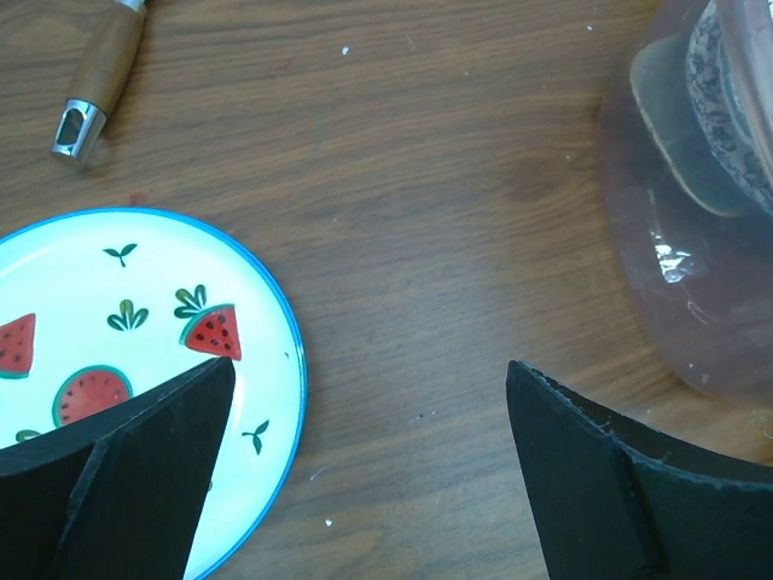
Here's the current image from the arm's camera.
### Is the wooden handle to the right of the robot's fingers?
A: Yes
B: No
B: No

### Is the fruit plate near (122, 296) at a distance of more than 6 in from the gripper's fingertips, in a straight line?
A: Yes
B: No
A: Yes

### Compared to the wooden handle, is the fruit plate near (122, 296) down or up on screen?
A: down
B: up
A: down

